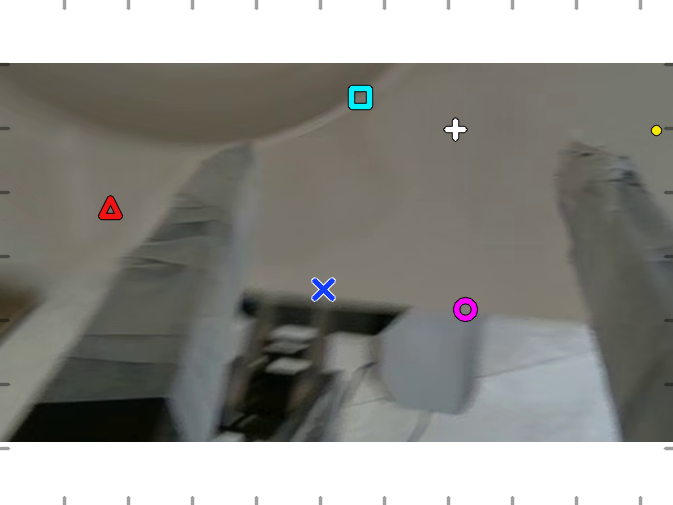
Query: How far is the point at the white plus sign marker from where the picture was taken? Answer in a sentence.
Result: The point at the white plus sign marker is at a depth of 192 mm.
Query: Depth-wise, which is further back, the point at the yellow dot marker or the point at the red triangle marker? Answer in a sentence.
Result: Of the point at the yellow dot marker and the point at the red triangle marker, the one with the larger depth is the point at the red triangle marker.
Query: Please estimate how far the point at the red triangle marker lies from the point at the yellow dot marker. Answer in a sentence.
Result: The distance separating the point at the red triangle marker and the point at the yellow dot marker is roughly 186 mm.
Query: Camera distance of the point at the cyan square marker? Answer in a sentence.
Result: From the viewpoint of this photo, the point at the cyan square marker is 187 mm away.
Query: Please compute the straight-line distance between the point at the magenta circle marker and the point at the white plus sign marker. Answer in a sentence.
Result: The real-world distance between the point at the magenta circle marker and the point at the white plus sign marker is approximately 68 mm.
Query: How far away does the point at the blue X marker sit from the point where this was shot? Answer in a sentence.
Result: Relative to the camera, the point at the blue X marker sits at a depth of 232 mm.
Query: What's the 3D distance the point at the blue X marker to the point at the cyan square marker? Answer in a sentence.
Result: The direct distance between the point at the blue X marker and the point at the cyan square marker works out to 76 mm.
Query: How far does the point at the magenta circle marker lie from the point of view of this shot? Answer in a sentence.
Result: From where the picture was taken, the point at the magenta circle marker is about 225 mm away.
